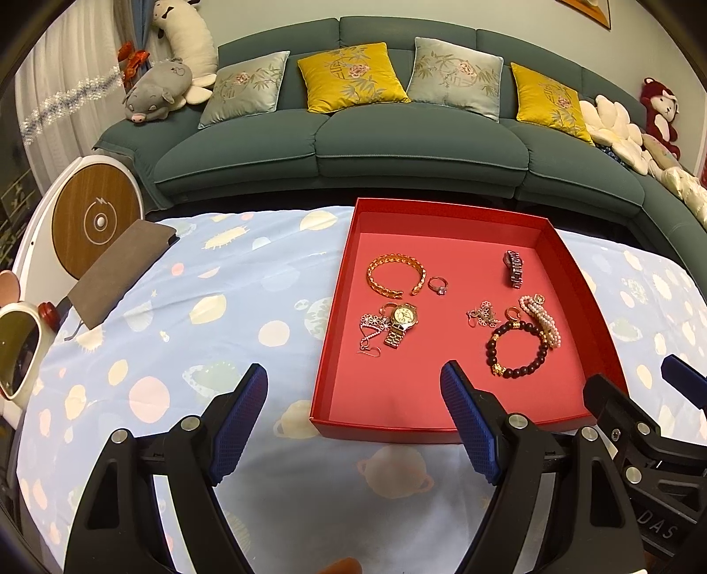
[request] The surface at 419,89 — depth? I need it in mm. Number only.
[reply] 913
[request] How far off is the surface at 492,150 from whoever took this picture? I need it in mm. Number only.
[reply] 699
[request] In this picture, how far from the camera is the surface at 541,261? I need it in mm. Number only.
[reply] 280
[request] From the camera, how far is the surface at 404,248? I need it in mm. Number only.
[reply] 309
[request] Which lies at a shorter distance from the camera: the surface at 442,74 or the surface at 519,332?
[reply] surface at 519,332
[request] At what distance from the camera does the surface at 383,309 appear? I need it in mm. Number only.
[reply] 250
